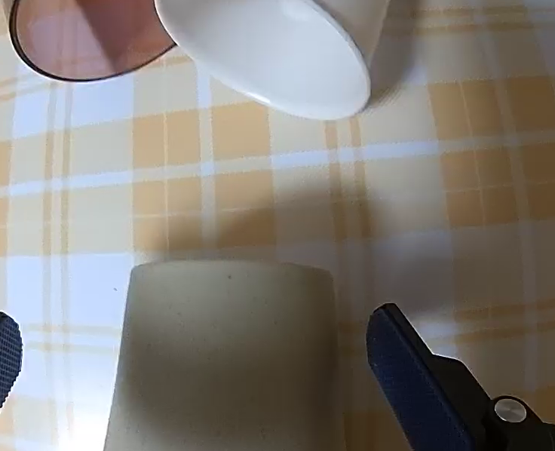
From where this photo was taken, how far away is point (543, 281) in metres? 0.134
Using depth, how far is point (543, 281) from point (47, 375) in metres? 0.175
Let me know whether point (92, 182) is farther from the camera than 0.1 m. Answer yes or no. Yes.
What depth does the camera see point (47, 375) at in metres? 0.151
